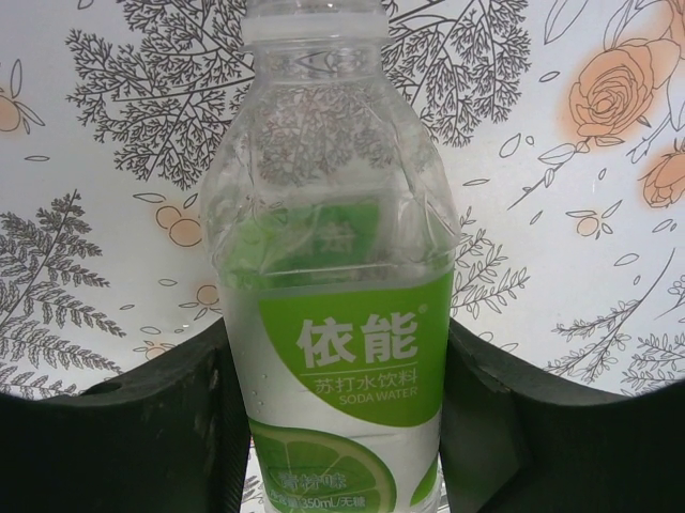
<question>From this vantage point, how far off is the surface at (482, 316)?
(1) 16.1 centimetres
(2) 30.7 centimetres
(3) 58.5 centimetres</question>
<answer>(1)</answer>
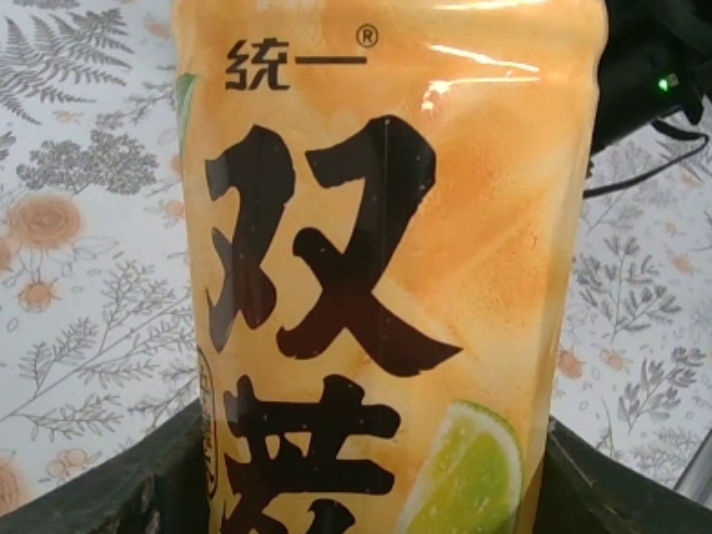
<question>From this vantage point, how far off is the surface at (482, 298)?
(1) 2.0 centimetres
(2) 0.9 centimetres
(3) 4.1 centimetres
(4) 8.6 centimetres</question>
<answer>(4)</answer>
